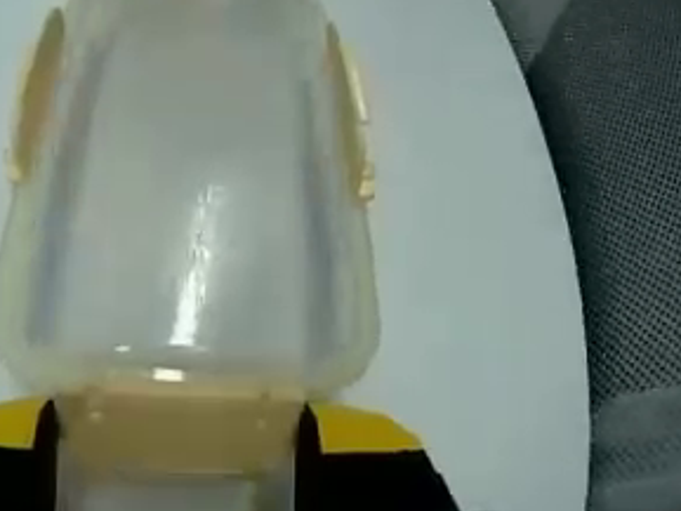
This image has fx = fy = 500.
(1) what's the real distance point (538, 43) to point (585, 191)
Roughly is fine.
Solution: 0.12 m
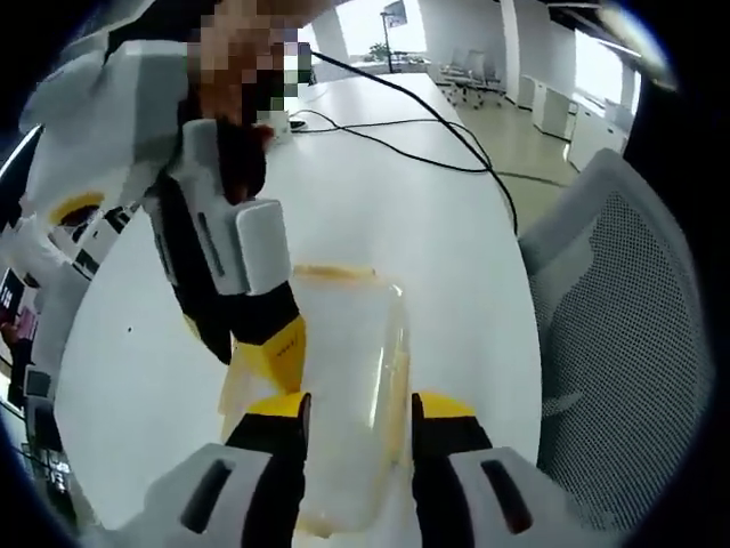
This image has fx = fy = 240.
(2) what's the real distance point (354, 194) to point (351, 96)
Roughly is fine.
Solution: 0.78 m
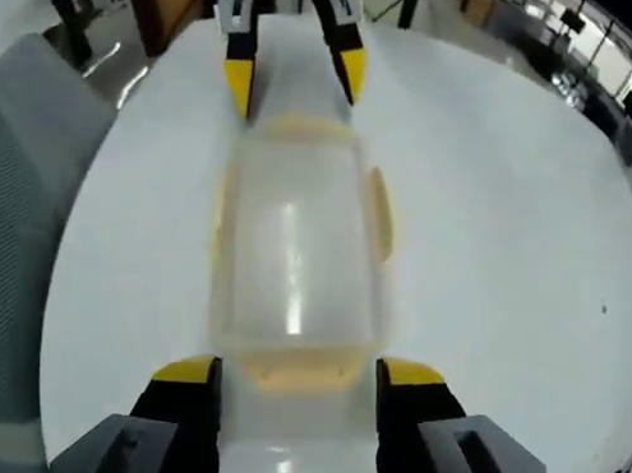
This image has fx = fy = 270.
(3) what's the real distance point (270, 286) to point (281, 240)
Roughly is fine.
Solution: 0.03 m
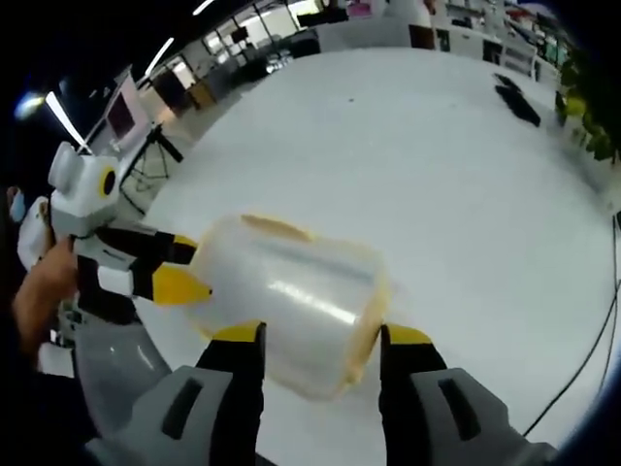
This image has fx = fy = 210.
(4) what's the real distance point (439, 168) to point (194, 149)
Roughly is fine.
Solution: 0.64 m
